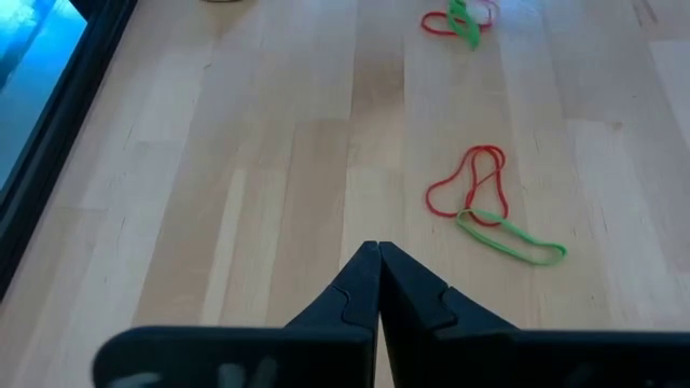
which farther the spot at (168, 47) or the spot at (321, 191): the spot at (168, 47)
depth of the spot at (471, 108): 0.308 m
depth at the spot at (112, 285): 0.258 m
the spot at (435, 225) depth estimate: 0.265 m
